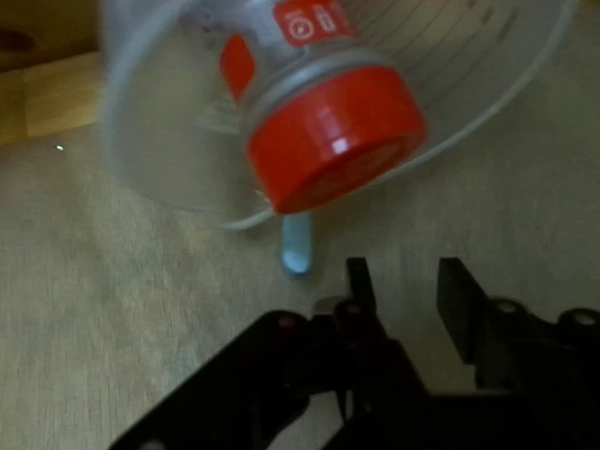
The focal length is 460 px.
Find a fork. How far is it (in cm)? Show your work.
Position in the image: (297, 245)
Edges: (281, 243), (312, 243)
Size in the image = 312 - 281 = 31 px
Real size ≈ 1.5 cm
Depth = focal length · real size / size in the image = 460 · 1.5 / 31 = 22.3 cm
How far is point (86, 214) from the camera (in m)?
0.24
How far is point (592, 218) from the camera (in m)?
0.22
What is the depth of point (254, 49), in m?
0.12
